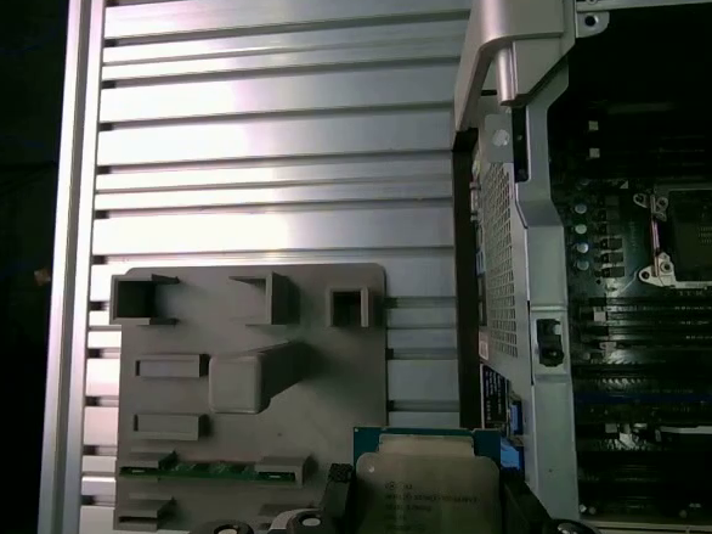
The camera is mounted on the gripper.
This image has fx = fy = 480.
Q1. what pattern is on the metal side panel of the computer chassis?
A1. a mesh of small vent holes

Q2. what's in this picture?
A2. A wrist-camera view of a gripper holding a CPU over a ribbed metal table, with a grey fixture plate holding a green board strip and an open computer chassis to the right.

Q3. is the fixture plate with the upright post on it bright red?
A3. No, that plate is grey.

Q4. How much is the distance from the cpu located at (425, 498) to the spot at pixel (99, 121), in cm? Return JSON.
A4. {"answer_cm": 43.4}

